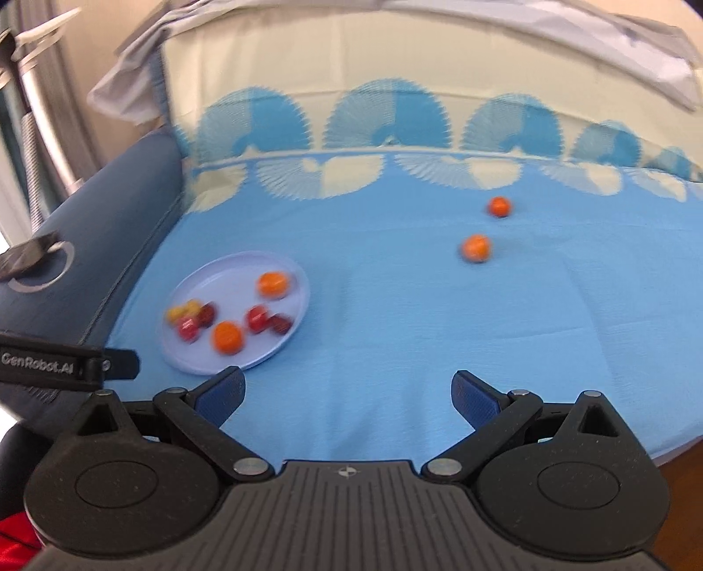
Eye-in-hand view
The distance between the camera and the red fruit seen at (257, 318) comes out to 0.366 m.
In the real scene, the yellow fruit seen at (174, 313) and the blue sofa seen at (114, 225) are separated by 0.206 m, point to point.
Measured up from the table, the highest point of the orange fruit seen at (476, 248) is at 0.026 m.
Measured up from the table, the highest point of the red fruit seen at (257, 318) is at 0.027 m.
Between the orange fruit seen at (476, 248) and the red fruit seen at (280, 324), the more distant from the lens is the orange fruit.
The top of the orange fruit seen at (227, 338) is 0.035 m above the table.
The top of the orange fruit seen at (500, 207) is 0.023 m above the table.
